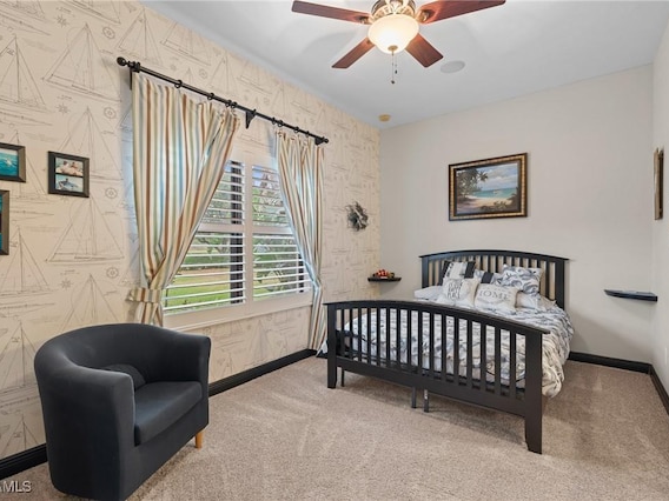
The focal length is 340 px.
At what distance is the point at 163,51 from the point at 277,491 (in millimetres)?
3182

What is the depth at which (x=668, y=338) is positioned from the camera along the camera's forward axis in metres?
2.85

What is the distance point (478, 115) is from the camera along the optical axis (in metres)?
4.57

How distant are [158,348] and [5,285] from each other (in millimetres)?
909

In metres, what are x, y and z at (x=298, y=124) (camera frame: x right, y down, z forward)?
(-0.42, -1.46, 3.97)

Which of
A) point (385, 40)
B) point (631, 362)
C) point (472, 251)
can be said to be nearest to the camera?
point (385, 40)

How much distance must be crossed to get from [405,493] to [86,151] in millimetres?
2856

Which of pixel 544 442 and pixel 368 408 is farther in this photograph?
pixel 368 408

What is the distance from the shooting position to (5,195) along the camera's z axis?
6.33 feet

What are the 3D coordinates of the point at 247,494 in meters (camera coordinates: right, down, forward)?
(-0.46, 1.29, 1.81)

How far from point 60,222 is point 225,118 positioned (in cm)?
154

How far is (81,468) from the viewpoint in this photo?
1603 millimetres

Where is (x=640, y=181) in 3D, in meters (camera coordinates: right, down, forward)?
(3.14, -0.71, 3.62)

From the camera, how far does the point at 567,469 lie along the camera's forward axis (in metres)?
2.03

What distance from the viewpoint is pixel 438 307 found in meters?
2.65

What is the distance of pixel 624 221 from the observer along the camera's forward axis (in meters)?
3.69

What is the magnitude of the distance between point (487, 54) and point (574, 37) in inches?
27.3

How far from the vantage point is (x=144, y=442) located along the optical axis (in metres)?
1.68

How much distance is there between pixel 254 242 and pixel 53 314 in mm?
1722

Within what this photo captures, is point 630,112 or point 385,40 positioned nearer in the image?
point 385,40

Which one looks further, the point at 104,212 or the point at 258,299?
the point at 258,299

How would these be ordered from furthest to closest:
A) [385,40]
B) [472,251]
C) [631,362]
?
[472,251] > [631,362] > [385,40]

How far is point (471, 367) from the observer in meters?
2.47
